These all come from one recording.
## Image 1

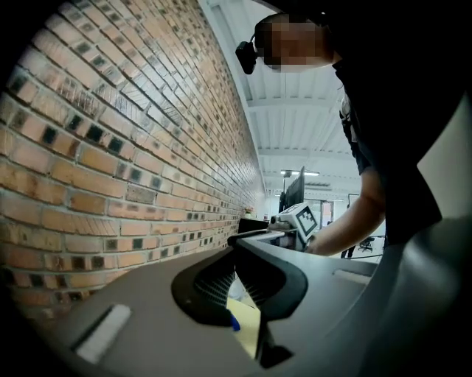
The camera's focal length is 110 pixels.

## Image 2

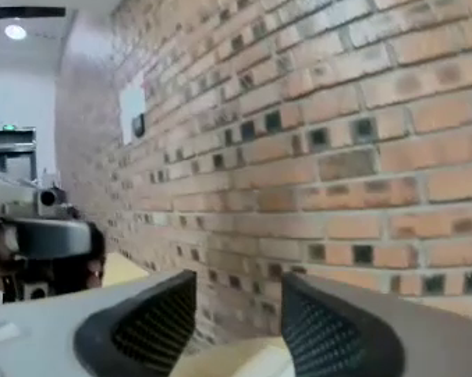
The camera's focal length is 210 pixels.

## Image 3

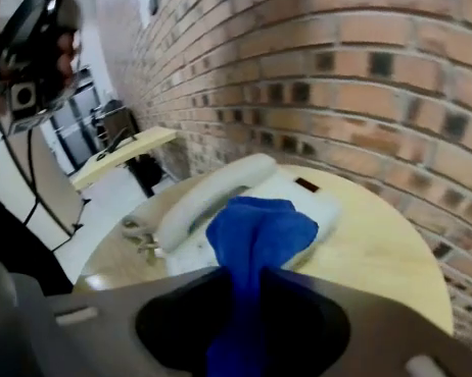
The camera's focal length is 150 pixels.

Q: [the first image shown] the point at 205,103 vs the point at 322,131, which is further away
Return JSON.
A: {"value": "point at 322,131"}
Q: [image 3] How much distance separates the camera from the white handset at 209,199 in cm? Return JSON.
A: {"value_cm": 19.8}
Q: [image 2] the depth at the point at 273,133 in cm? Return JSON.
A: {"value_cm": 47.3}
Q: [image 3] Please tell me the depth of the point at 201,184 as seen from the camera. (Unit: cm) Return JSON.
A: {"value_cm": 20.6}
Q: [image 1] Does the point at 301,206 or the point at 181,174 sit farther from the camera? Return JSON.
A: {"value": "point at 181,174"}
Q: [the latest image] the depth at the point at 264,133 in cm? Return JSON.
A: {"value_cm": 42.0}
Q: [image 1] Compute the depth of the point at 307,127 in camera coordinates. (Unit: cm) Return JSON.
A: {"value_cm": 184.9}
